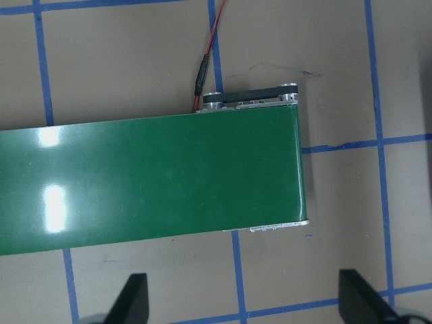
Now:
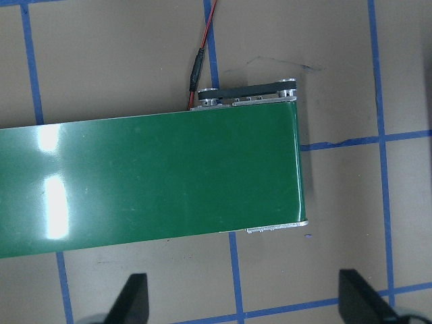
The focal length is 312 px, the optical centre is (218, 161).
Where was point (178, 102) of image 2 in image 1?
[183, 106]
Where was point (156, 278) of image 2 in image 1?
[160, 277]
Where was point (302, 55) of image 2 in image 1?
[302, 61]
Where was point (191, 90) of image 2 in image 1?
[196, 94]
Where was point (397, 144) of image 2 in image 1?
[395, 147]
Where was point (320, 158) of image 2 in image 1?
[320, 160]
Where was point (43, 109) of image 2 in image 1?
[54, 111]
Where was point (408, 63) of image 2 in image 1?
[405, 69]
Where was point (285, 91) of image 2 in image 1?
[286, 95]
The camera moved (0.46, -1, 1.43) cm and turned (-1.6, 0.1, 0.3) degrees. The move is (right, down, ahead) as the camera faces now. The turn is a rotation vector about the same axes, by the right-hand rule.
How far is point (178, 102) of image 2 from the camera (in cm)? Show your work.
Match in image 1: (183, 106)
Lens distortion: small
With the camera's turn undone = (183, 106) rotated by (1.6, -0.1, -0.3) degrees = (182, 97)
Parallax in y = 97 - 102 = -5 px, too small to triangulate
Depth by eye ≈ 43.6 cm
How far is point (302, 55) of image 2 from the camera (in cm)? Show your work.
Match in image 1: (302, 61)
Lens distortion: small
With the camera's turn undone = (302, 61) rotated by (1.6, -0.1, -0.3) degrees = (302, 51)
Parallax in y = 51 - 55 = -4 px, too small to triangulate
Depth by eye ≈ 44.7 cm
